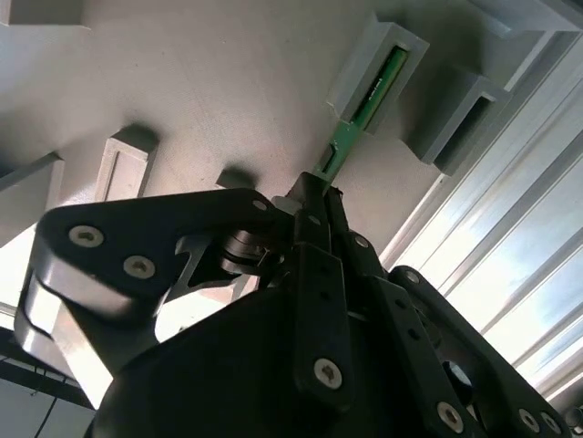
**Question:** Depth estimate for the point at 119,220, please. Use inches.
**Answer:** Roughly 3.3 in from the viewpoint.

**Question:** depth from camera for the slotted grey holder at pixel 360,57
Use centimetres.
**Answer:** Looks like 13.5 cm.

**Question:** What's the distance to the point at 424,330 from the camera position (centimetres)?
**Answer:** Maybe 8.9 cm.

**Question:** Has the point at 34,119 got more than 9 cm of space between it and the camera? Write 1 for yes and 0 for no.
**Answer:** 1

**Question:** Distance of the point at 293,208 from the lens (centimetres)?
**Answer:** Around 13.4 cm.

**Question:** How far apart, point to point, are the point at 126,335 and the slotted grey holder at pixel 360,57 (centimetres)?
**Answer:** Approximately 12.0 cm.

